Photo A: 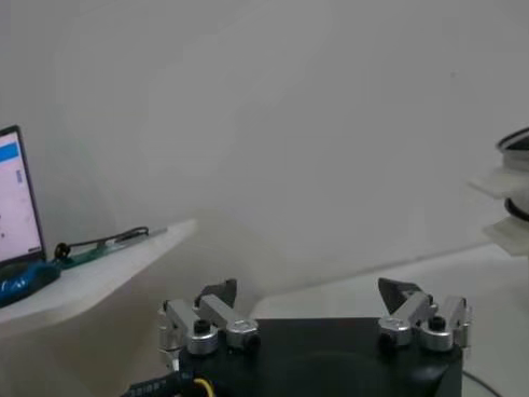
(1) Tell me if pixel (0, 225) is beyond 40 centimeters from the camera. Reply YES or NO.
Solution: YES
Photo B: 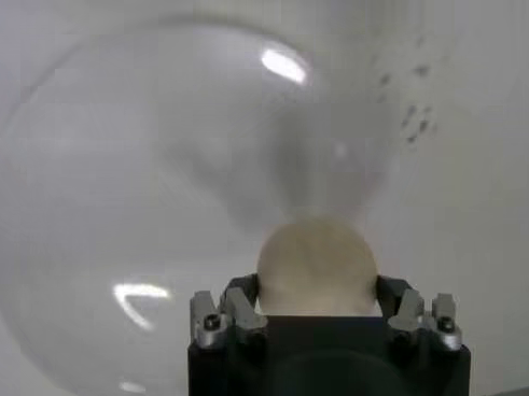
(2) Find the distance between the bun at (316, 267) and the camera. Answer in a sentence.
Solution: Measured from the camera, the bun at (316, 267) is 22.1 centimeters away.
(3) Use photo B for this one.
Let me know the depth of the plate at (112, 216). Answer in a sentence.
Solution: Relative to the camera, the plate at (112, 216) sits at a depth of 30.3 centimeters.
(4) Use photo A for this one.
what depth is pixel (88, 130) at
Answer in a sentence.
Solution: From the lens, pixel (88, 130) is about 75.4 centimeters away.
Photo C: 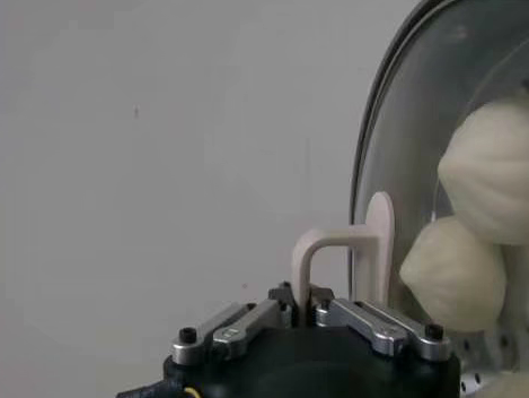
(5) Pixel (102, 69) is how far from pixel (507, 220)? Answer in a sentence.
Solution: The Euclidean distance from pixel (507, 220) to pixel (102, 69) measures 47.7 centimeters.
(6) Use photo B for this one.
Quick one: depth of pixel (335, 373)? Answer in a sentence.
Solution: The depth of pixel (335, 373) is 12.7 centimeters.
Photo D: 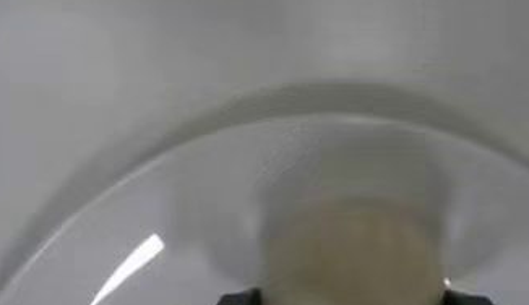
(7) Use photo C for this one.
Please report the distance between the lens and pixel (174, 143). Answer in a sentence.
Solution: Pixel (174, 143) is at a depth of 47.8 centimeters.
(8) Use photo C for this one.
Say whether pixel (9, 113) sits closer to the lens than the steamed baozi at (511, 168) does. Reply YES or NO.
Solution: NO
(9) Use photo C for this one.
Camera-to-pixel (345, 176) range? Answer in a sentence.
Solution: From the lens, pixel (345, 176) is about 47.8 centimeters away.
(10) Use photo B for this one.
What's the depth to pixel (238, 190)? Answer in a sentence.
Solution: In camera coordinates, pixel (238, 190) has a depth of 31.6 centimeters.
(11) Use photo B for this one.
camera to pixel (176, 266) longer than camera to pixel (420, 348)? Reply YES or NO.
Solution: YES
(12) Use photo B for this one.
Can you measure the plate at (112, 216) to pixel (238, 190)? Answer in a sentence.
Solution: Taking depth into account, the plate at (112, 216) and pixel (238, 190) are 10.5 centimeters apart.
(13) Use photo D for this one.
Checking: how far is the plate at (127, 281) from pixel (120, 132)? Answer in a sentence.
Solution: The vector from the plate at (127, 281) to pixel (120, 132) has a length of 6.8 centimeters.
